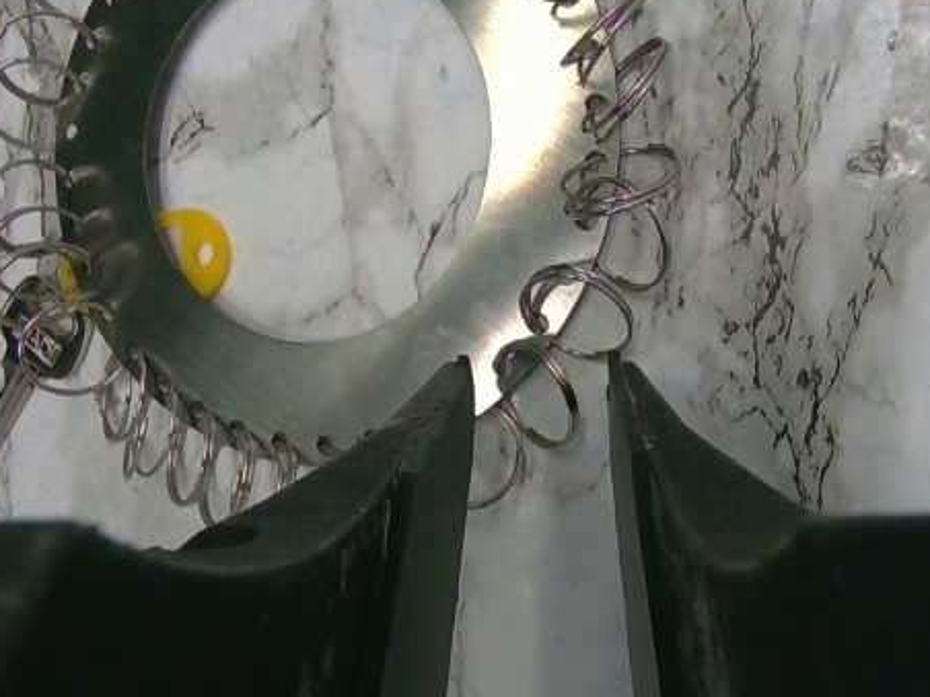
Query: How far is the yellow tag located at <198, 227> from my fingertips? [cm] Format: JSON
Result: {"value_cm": 9.5}
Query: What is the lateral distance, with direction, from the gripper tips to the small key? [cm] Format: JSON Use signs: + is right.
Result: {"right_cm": -12.4}
